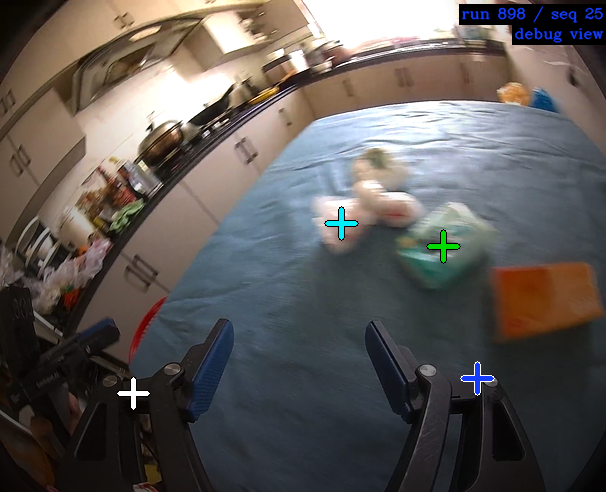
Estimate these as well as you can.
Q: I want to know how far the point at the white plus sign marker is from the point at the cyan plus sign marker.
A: about 18.6 centimeters
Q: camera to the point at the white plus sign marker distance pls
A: about 5.9 centimeters
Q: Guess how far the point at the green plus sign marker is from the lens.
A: about 14.8 centimeters
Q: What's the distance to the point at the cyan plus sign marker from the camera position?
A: about 19.5 centimeters
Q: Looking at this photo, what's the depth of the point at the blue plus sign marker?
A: about 9.8 centimeters
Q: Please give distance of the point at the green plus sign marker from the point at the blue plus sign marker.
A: about 9.8 centimeters
